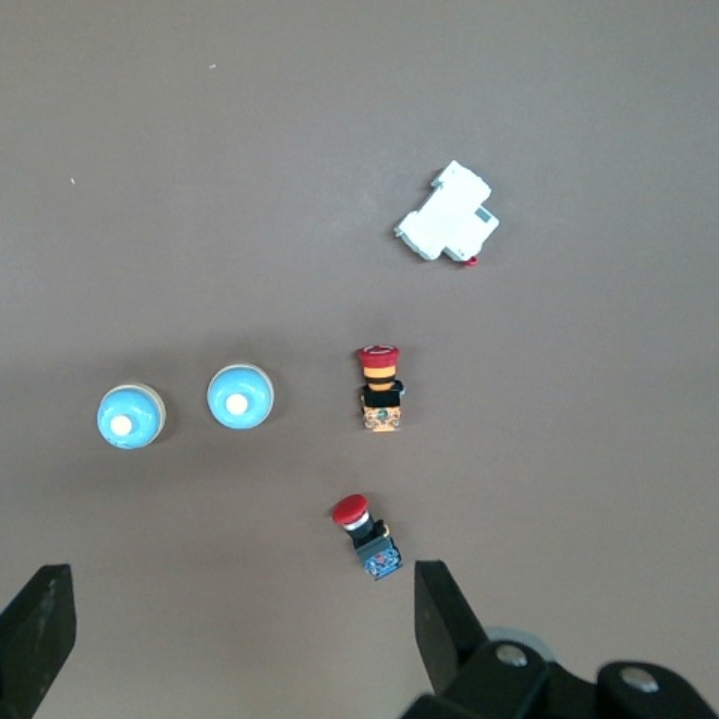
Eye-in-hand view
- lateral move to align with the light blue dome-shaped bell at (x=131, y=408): Left by 12.4 centimeters
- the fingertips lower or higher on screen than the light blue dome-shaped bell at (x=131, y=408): Lower
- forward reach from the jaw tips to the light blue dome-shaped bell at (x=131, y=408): 36.9 centimeters
